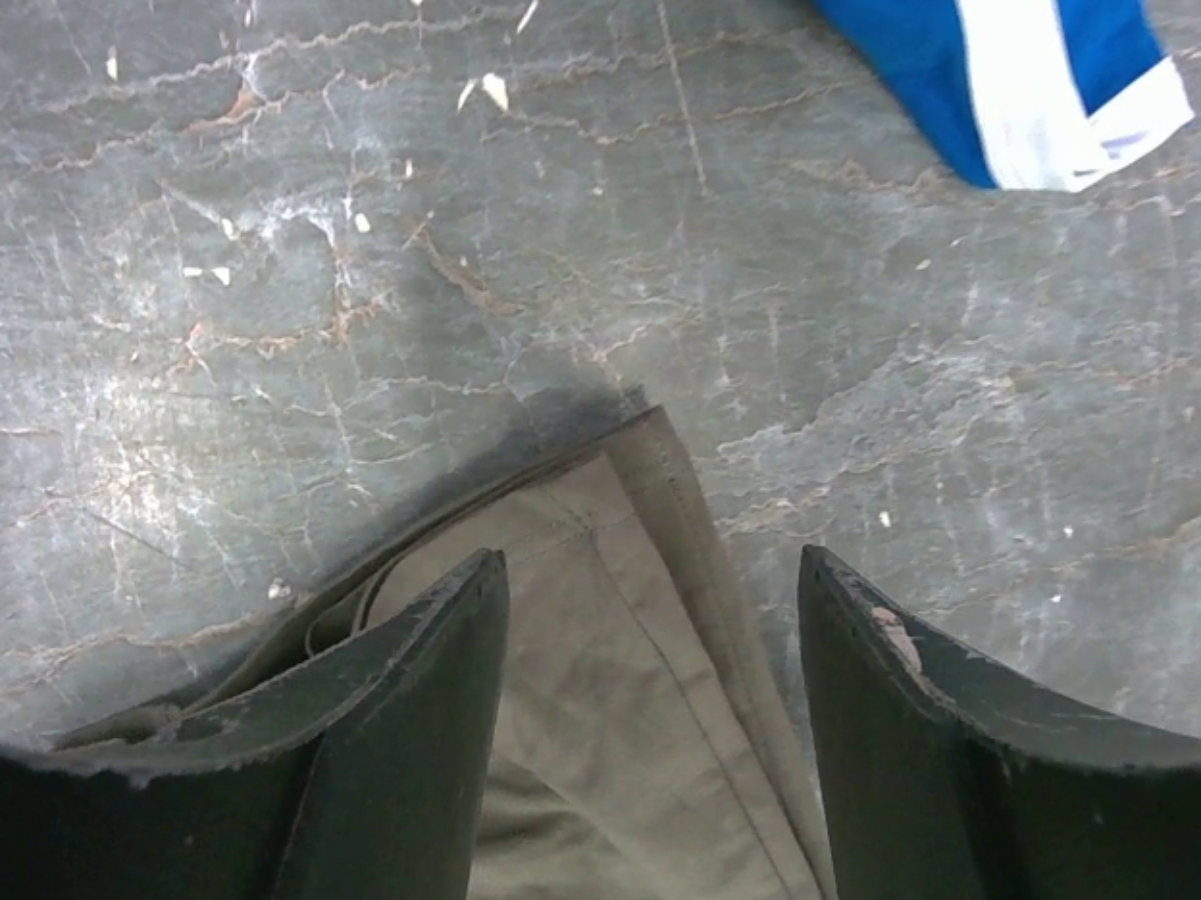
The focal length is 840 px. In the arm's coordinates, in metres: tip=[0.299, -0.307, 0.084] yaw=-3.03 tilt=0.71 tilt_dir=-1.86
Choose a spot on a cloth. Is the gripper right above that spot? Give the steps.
Cloth: at (1036, 81)
Spot straight below the gripper: (575, 486)
Offset right in the image: about 0.108 m
Offset up in the image: about 0.094 m
Image right, in the arm's axes = (cos(yaw), sin(yaw)) = (cos(-3.03), sin(-3.03)) = (-0.994, -0.111)
Image up, in the arm's axes = (-sin(yaw), cos(yaw)) = (0.111, -0.994)
Move = offset right * image right + offset up * image up = 0.108 * (-0.994, -0.111) + 0.094 * (0.111, -0.994) = (-0.097, -0.105) m
New position = tip + move = (0.299, -0.307) + (-0.097, -0.105) = (0.202, -0.412) m
Length of the move = sqrt((-0.097)^2 + (-0.105)^2) = 0.143 m
Lined up (within 0.02 m)? 0.143 >= 0.02, so no
